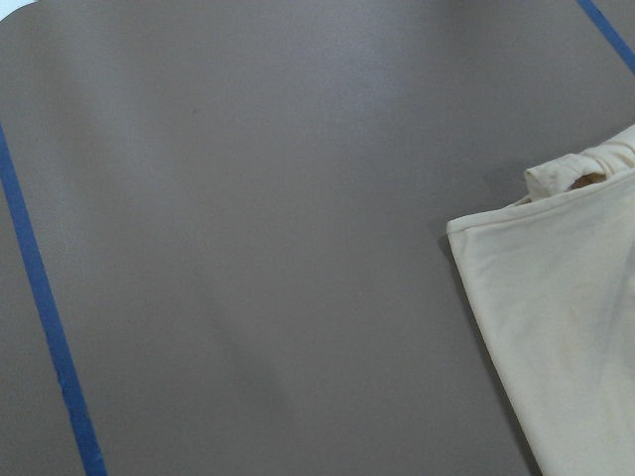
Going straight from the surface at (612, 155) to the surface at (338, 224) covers 18 cm.
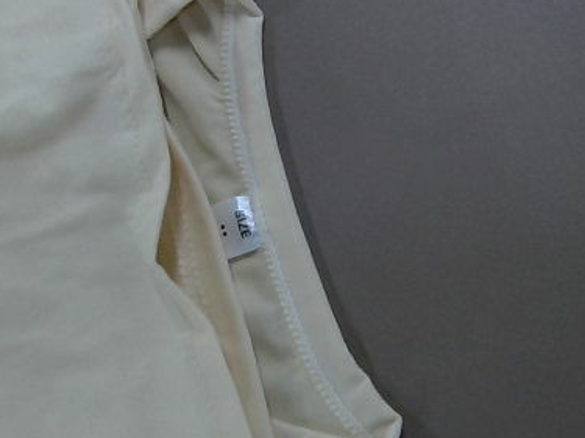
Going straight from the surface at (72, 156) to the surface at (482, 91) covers 15 cm.
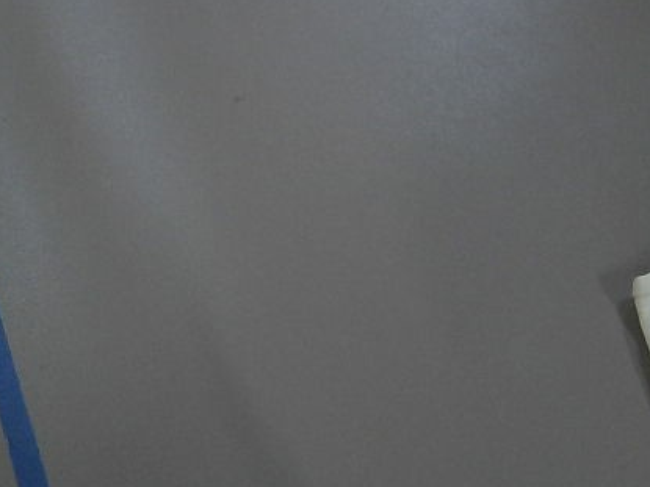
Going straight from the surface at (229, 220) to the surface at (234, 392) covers 7 cm.
